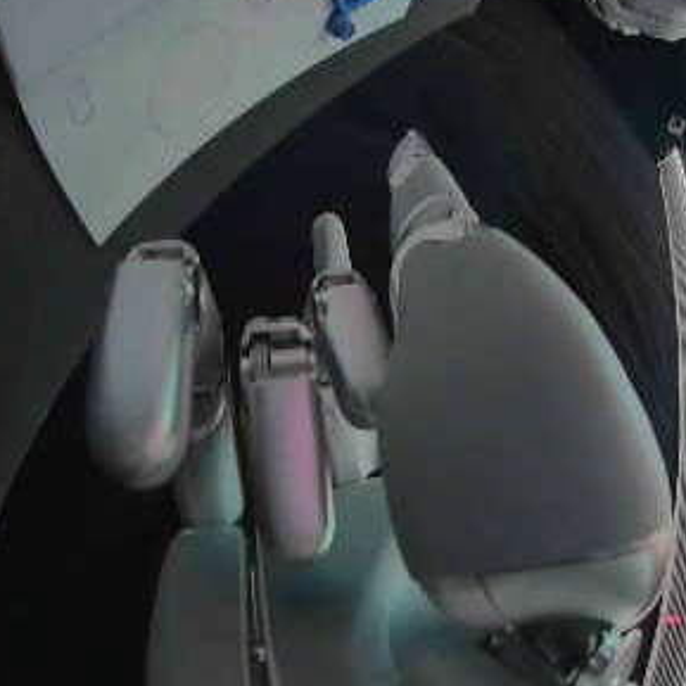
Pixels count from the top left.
The range from the camera to the point at (611, 191) is 1.036 meters.
The point at (606, 231) and the point at (283, 20) differ in depth, and the closer of them is the point at (283, 20).
Looking at the point at (589, 155) and the point at (276, 53), the one further back is the point at (589, 155).
The distance between the camera and the point at (596, 65) comes out to 1.499 meters.
From where the picture was taken, the point at (331, 5) is about 0.207 meters away.
